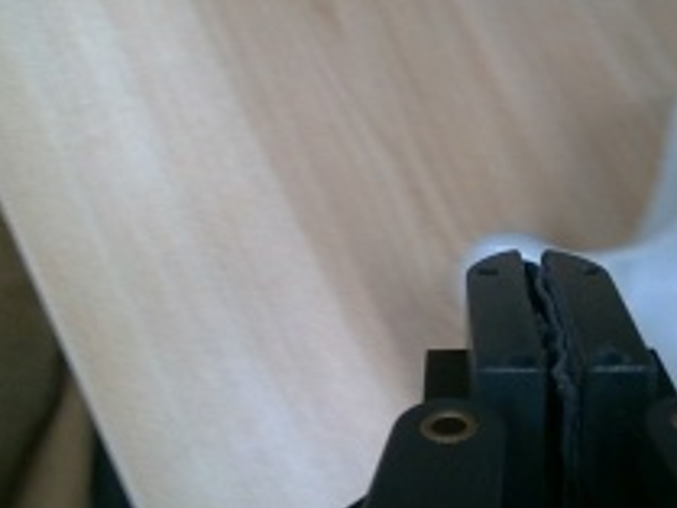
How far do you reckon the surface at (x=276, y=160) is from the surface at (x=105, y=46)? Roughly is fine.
roughly 7 centimetres
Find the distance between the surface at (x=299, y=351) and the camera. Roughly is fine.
roughly 22 centimetres
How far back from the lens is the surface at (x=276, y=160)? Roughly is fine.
roughly 23 centimetres
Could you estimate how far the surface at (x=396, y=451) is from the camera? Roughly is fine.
roughly 7 centimetres
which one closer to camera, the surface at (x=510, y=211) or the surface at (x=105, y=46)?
the surface at (x=510, y=211)
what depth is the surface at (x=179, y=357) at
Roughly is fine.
roughly 23 centimetres
